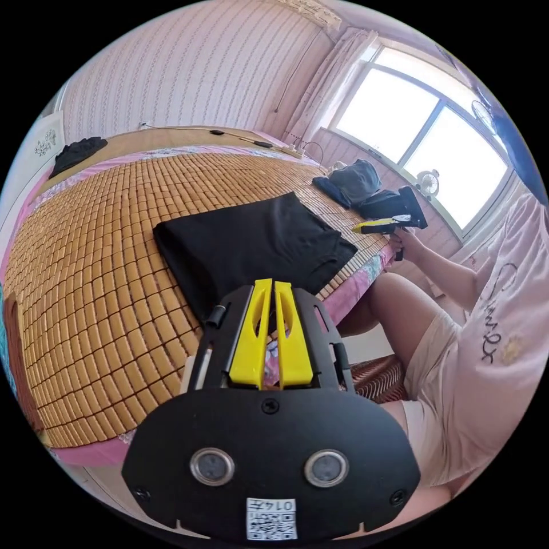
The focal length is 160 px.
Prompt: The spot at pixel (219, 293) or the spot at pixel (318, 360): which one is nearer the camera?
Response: spot at pixel (318, 360)

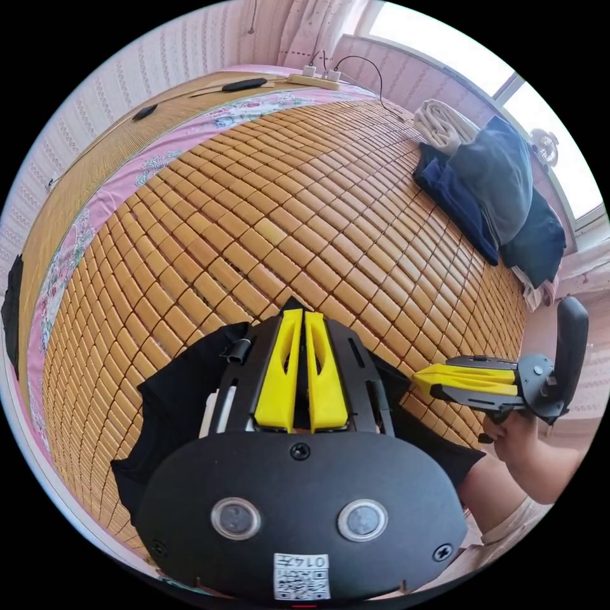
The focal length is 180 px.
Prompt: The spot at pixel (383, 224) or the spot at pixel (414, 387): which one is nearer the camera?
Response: spot at pixel (414, 387)

